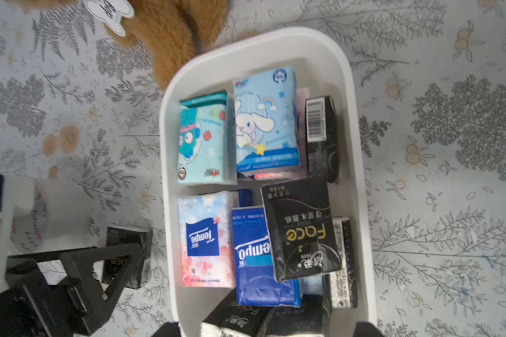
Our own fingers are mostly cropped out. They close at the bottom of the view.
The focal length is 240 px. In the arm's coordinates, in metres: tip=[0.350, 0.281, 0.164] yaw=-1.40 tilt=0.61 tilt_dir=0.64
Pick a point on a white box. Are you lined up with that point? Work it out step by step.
White box: at (353, 163)
Where the gripper would land if lowered straight down: (308, 274)
Gap right in the picture ≈ 0.036 m
Gap up in the picture ≈ 0.079 m
Picture right, in the arm's axes = (cos(yaw), sin(yaw)) = (cos(-1.40), sin(-1.40)) = (0.170, -0.985)
Picture up, in the arm's axes = (-sin(yaw), cos(yaw)) = (0.985, 0.170)
Move = gap right × picture right + gap up × picture up = 0.036 × (0.170, -0.985) + 0.079 × (0.985, 0.170) = (0.084, -0.022) m
New position = tip + move = (0.350, 0.281) + (0.084, -0.022) = (0.434, 0.259) m
Length of the move = √(0.084² + (-0.022)²) = 0.087 m
Lined up (within 0.02 m)? 0.087 ≥ 0.02, so no
